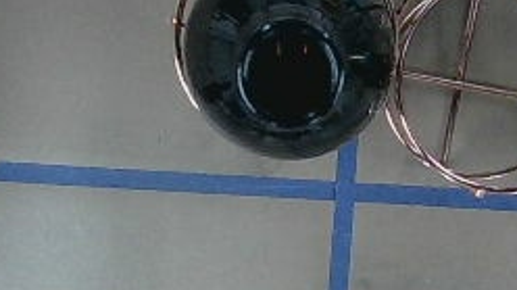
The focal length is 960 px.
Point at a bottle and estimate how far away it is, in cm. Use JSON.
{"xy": [290, 30], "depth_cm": 21.9}
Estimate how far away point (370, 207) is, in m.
0.484
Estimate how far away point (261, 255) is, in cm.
48.5
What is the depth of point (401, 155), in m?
0.481
